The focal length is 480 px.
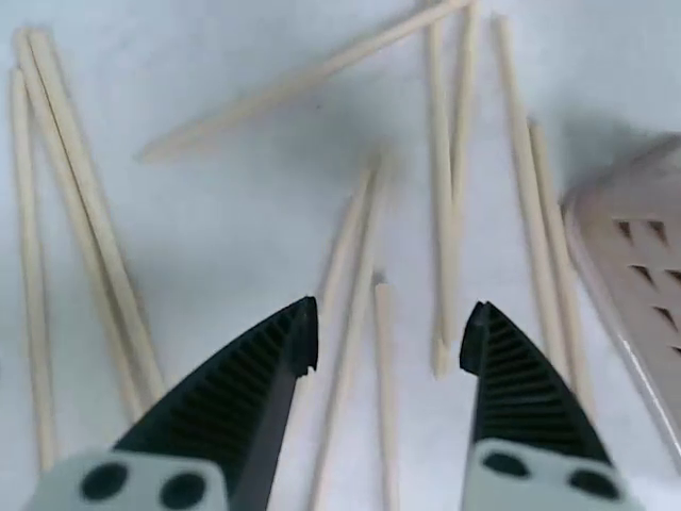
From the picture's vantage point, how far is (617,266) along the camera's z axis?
0.595 ft

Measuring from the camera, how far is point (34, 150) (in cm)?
18.6

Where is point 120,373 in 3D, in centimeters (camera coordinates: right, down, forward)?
(-8.3, 4.8, 18.8)

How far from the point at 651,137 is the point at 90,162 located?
0.738 feet

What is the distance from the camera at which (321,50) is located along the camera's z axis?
193 mm

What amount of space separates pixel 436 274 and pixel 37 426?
166 millimetres

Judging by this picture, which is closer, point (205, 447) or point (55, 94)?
point (205, 447)

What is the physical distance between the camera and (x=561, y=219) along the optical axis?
0.20m

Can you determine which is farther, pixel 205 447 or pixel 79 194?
pixel 79 194

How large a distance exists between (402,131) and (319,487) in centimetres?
14.5

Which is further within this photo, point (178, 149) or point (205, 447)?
point (178, 149)

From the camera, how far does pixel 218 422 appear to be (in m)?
0.09

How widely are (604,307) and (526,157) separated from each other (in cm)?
6.9

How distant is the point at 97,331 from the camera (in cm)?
18.8

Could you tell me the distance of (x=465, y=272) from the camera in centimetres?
19.3

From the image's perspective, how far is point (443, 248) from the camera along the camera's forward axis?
0.19m

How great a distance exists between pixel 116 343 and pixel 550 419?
160mm

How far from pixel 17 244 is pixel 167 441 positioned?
141 millimetres

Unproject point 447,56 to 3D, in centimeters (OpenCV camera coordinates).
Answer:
(4.6, -7.7, 19.6)

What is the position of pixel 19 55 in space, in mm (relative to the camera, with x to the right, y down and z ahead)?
(-121, -74, 186)

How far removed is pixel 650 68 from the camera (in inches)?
7.89
